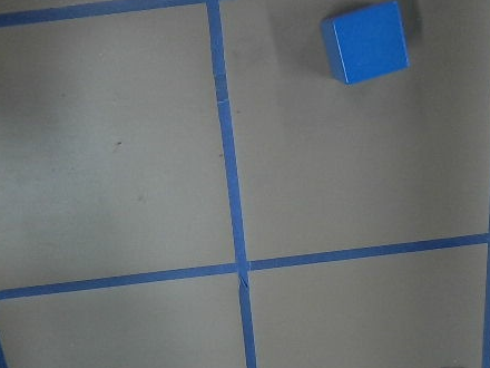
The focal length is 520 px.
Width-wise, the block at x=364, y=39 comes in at 6 cm.
